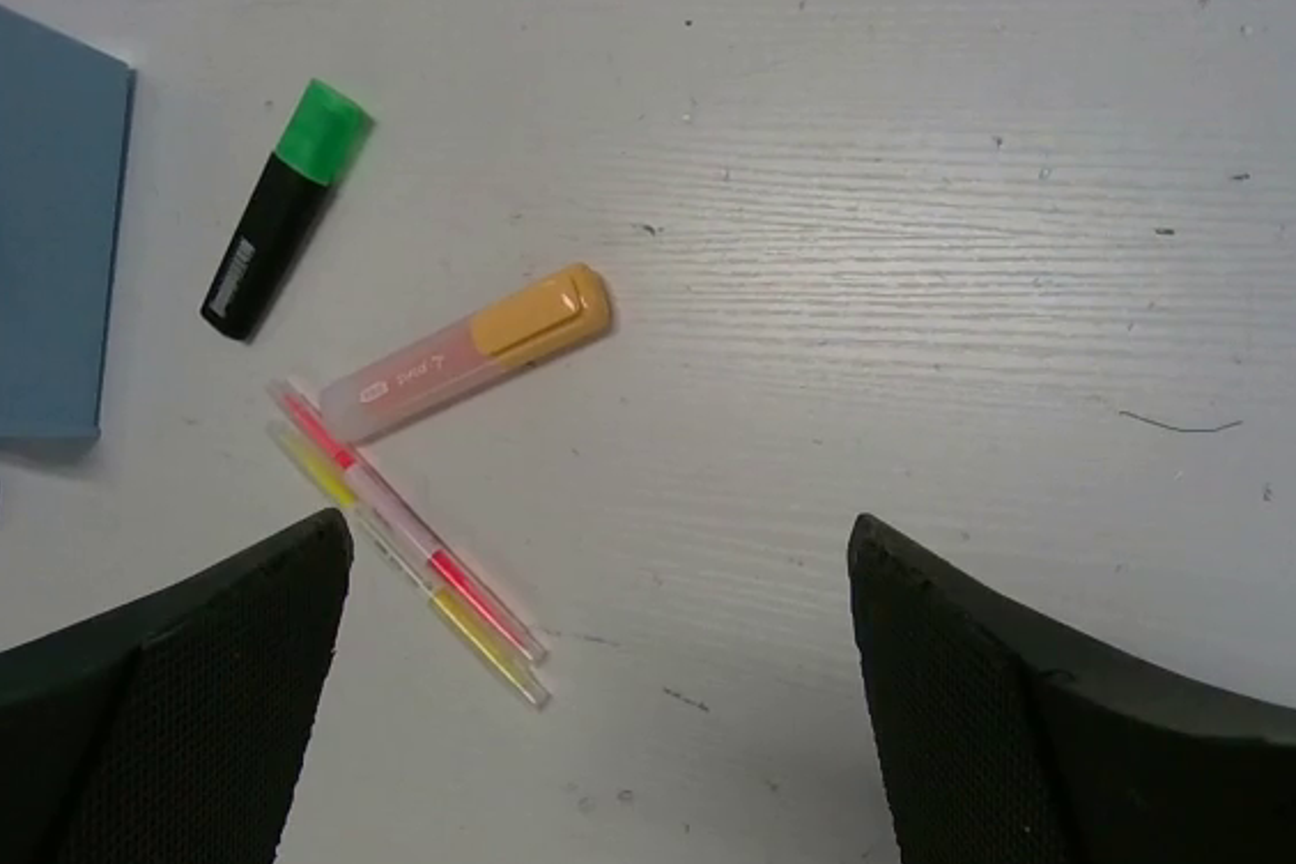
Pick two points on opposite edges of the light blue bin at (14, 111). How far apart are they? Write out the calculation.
Actual span ≈ 16.6 cm
Edges: (16, 14), (16, 437)
Apparent span = 437 - 14 = 423 px
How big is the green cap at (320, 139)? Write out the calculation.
Actual span ≈ 3.2 cm
Edges: (302, 173), (344, 96)
Apparent span = √((344 - 302)² + (173 - 96)²) = 88 px
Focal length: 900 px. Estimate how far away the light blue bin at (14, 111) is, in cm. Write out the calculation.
Depth = focal length × actual span / apparent span = 900 × 16.6 / 423 = 35.3 cm
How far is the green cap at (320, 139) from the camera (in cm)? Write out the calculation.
Depth = focal length × actual span / apparent span = 900 × 3.2 / 88 = 32.7 cm
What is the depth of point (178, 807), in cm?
9.4
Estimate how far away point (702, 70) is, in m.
0.292
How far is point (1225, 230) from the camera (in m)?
0.235
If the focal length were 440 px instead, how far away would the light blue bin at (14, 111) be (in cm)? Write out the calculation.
Depth = focal length × actual span / apparent span = 440 × 16.6 / 423 = 17.3 cm
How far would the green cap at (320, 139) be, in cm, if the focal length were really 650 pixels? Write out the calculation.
Depth = focal length × actual span / apparent span = 650 × 3.2 / 88 = 23.6 cm
